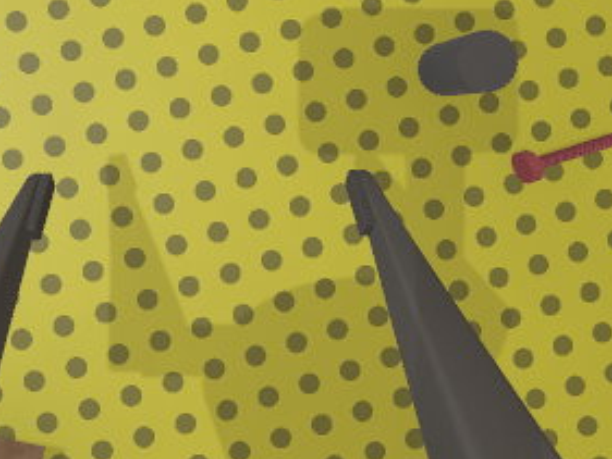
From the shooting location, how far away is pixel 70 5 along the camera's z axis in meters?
0.128

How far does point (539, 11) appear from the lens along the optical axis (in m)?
0.160

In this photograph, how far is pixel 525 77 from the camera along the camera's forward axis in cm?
16.4

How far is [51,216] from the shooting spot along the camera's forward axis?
0.141 meters

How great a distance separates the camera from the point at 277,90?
0.485 ft

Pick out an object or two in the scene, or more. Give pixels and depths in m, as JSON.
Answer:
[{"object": "cap", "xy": [469, 64], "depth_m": 0.135}, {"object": "bolt", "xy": [534, 166], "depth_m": 0.160}]

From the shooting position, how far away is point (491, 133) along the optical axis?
165 mm
